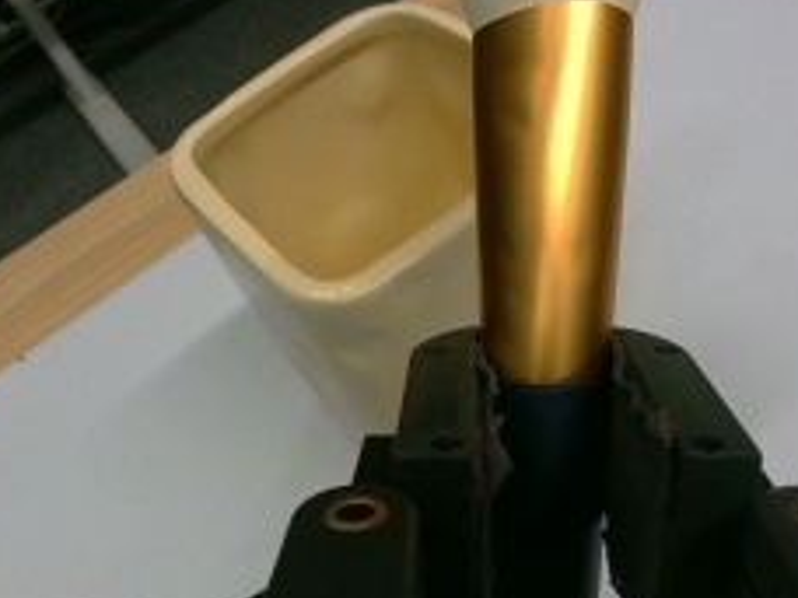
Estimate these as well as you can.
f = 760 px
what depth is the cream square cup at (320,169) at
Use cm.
Around 22.1 cm.
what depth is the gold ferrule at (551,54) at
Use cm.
Around 8.0 cm.
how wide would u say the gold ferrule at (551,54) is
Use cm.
My estimate is 1.6 cm.
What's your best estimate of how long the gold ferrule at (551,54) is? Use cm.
Roughly 4.1 cm at its longest.
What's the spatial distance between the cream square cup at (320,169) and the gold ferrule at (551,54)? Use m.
About 0.153 m apart.
